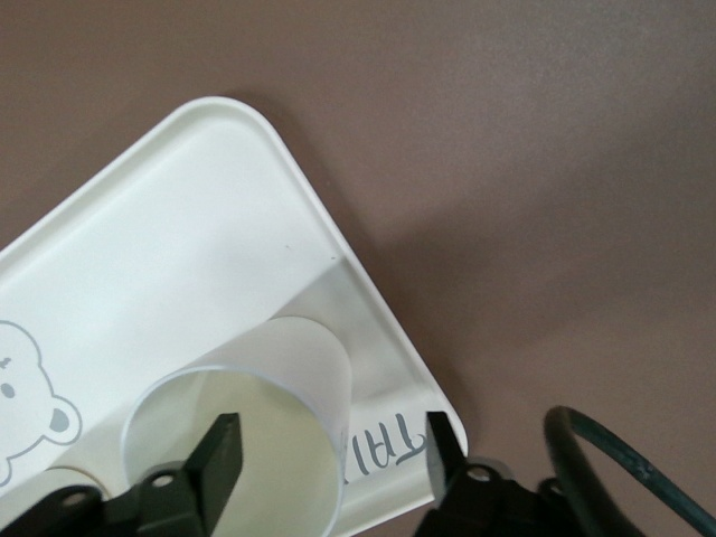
1. How distant is the tray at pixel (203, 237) from the gripper fingertips? Report lengths in cm. Roughly is fine.
Approximately 11 cm.
2. How distant is the white cup at pixel (282, 375) from the gripper fingertips? Report lengths in cm. Roughly is fine.
Approximately 4 cm.
